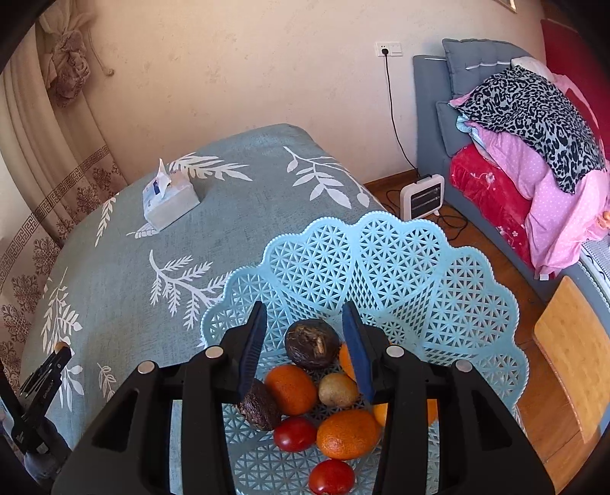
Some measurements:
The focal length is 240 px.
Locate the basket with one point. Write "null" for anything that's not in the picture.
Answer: [400, 274]
